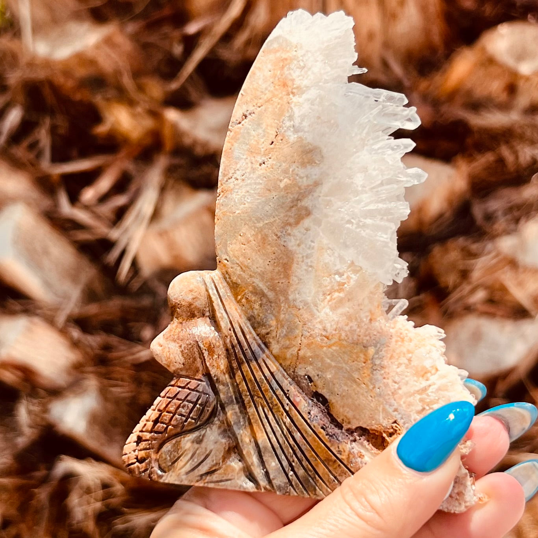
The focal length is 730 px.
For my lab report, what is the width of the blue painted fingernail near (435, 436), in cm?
1.1 cm

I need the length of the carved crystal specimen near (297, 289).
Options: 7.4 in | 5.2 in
5.2 in

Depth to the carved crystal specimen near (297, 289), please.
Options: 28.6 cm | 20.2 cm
20.2 cm

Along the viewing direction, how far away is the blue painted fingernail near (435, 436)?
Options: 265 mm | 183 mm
183 mm

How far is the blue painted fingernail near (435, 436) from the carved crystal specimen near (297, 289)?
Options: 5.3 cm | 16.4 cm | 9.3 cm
5.3 cm

